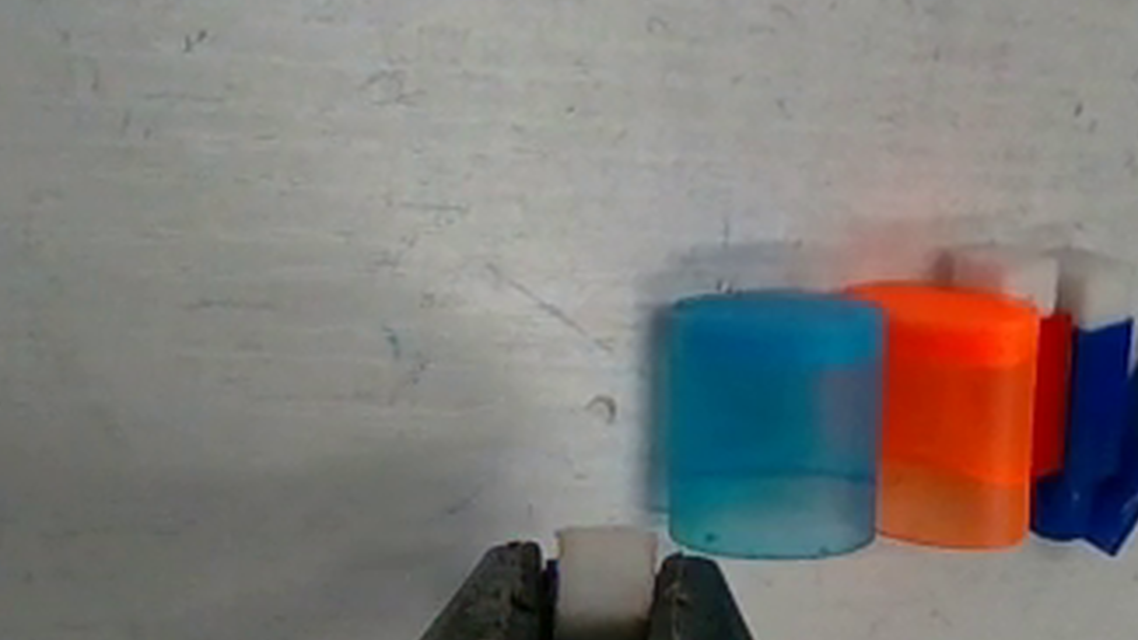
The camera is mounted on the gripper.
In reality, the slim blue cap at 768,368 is 2.6 cm wide.
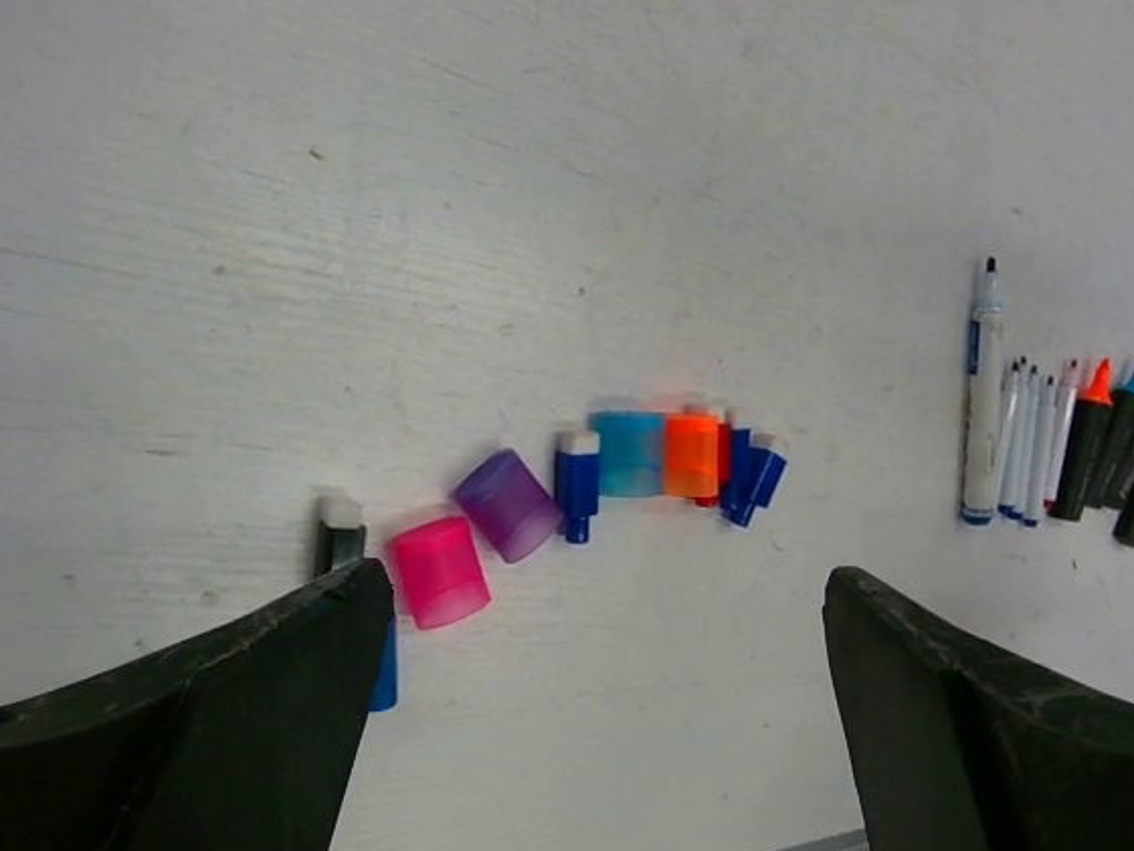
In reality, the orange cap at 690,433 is 2.0 cm wide.
